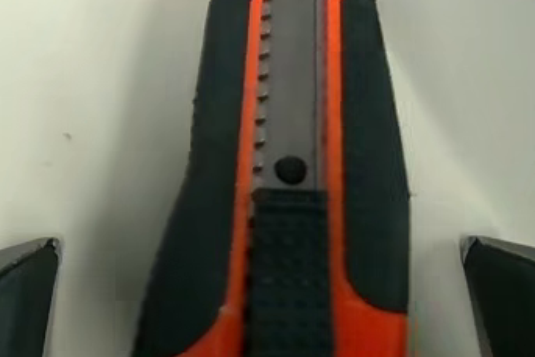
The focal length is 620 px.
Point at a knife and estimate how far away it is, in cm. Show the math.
Position in the image: (284, 211)
Edges: (173, 208), (407, 234)
Size in pixels = √((407 - 173)² + (234 - 208)²) = 235 px
Actual size ≈ 3.1 cm
Distance from the camera = focal length × actual size / size in pixels = 620 × 3.1 / 235 = 8.2 cm
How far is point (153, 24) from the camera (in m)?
0.121
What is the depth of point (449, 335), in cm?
9.7
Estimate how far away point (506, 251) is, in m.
0.088
